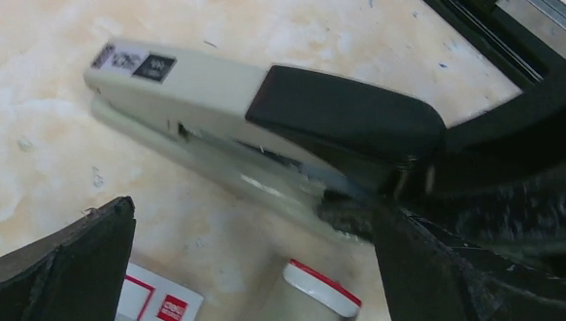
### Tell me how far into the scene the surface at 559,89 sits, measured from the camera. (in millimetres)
114

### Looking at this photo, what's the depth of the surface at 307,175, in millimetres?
172

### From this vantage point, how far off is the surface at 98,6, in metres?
0.217

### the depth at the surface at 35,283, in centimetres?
7.9

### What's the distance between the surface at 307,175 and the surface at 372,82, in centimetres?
8.9

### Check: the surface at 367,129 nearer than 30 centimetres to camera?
Yes.

